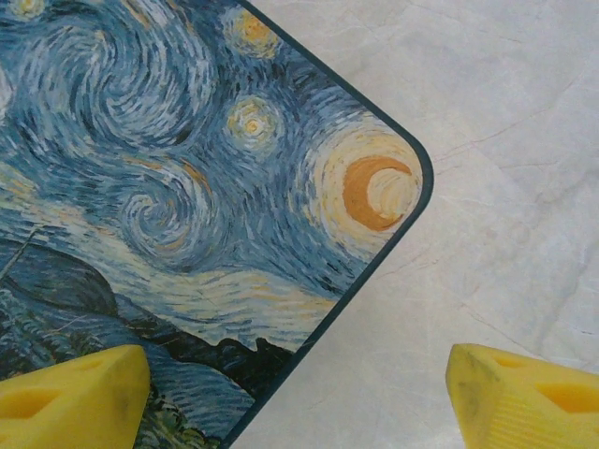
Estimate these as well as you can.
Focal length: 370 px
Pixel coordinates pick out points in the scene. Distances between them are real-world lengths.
How far is the spot at 77,327 to the spot at 199,148?
Answer: ~2.2 inches.
How far is the spot at 383,22 to the spot at 428,111?
Answer: ~1.9 inches.
How far is the spot at 77,217 to the spot at 295,58?
Answer: ~2.8 inches.
Tell me how far into the scene the spot at 199,148 sits, measured from the camera.
Answer: ~3.8 inches.
Depth estimate for the spot at 77,217, please.
Answer: ~3.8 inches.
